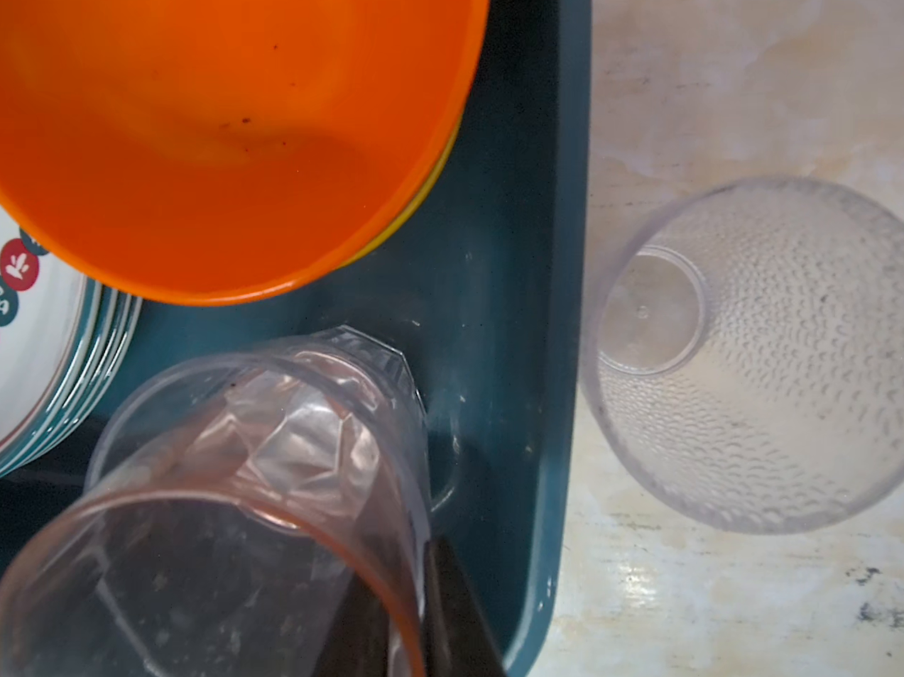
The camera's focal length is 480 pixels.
- remaining stroke from the fingertips to the orange bowl at x=198, y=57 (inches): 3
- EE-frame vertical error the orange bowl at x=198, y=57 (inches): 3 up
